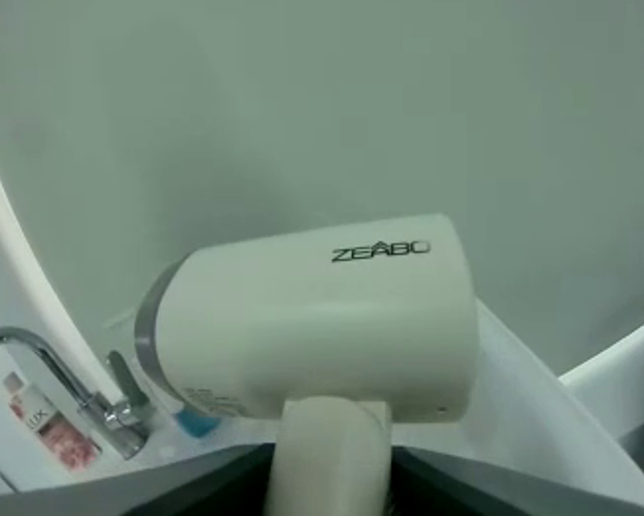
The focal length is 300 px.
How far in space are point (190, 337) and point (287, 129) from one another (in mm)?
392

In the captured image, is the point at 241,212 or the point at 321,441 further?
the point at 241,212

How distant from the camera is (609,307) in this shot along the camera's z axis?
1.316 ft

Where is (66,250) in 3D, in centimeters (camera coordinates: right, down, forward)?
(-54.1, -3.5, 53.4)

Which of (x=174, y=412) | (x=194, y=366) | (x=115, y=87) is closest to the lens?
(x=194, y=366)

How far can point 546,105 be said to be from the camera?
0.357 m

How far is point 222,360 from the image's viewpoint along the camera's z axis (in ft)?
0.295

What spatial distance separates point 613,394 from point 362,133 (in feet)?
2.307

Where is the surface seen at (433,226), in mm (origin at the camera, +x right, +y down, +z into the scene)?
(35, -11, 91)

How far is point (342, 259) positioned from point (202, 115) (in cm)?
45.5

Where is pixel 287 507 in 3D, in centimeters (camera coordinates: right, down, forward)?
(-1.0, 6.7, 6.4)

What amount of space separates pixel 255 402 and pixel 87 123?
63.3 cm

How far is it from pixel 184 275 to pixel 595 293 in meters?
0.605

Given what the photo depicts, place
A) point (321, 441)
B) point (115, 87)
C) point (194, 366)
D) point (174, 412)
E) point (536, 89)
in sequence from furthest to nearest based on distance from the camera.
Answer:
point (115, 87) → point (536, 89) → point (174, 412) → point (194, 366) → point (321, 441)

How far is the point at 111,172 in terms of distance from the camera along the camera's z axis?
48.0cm

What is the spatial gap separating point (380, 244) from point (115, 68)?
24.10 inches

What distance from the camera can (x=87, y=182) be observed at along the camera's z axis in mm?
491

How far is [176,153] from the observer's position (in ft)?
1.493

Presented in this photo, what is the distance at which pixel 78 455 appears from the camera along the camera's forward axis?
40.9cm

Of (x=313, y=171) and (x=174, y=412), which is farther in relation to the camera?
(x=313, y=171)

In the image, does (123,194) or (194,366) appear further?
(123,194)

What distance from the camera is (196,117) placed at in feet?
1.437

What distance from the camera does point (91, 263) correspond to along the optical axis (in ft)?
1.740
